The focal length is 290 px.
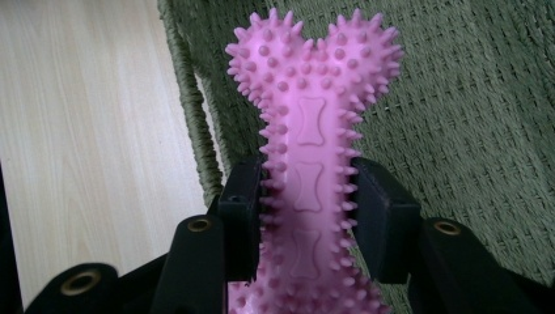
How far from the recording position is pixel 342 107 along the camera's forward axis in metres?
0.076

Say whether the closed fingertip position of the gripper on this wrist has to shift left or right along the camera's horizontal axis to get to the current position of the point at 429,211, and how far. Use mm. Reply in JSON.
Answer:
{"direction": "right", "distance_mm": 115}

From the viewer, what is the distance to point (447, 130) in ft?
0.769

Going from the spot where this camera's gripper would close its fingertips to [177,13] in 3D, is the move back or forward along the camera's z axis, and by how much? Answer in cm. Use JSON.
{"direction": "forward", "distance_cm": 4.4}

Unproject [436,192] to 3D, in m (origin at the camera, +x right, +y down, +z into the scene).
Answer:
(0.129, 0.029, 0.230)

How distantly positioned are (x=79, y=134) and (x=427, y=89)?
12.97 inches

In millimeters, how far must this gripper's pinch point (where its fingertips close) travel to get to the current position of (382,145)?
151

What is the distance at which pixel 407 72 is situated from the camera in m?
0.244

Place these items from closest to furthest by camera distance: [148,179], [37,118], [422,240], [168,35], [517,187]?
[422,240]
[168,35]
[517,187]
[148,179]
[37,118]

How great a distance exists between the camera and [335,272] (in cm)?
7.4

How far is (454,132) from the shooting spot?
0.766 feet

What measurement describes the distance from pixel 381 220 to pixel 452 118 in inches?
8.27

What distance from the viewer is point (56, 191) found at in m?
0.278

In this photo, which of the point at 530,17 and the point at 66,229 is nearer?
the point at 530,17

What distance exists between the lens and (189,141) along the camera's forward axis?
26.6 centimetres

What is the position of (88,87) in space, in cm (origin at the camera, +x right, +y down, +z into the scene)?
(-19.2, -7.1, 28.7)

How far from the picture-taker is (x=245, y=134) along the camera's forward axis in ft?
0.828

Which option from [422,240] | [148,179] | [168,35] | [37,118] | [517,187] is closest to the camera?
[422,240]

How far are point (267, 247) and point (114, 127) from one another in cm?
26.0

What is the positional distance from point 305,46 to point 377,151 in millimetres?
182

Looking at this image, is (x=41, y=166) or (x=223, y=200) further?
(x=41, y=166)

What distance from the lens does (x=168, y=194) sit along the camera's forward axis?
0.864 feet

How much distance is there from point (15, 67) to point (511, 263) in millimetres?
499

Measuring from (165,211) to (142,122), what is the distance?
0.089 meters

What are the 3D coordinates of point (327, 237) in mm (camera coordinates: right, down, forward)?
(13, 21, 74)

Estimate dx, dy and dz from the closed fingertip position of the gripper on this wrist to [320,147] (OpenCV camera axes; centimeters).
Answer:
(0.3, -0.9, -3.7)

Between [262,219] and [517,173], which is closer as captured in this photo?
[262,219]
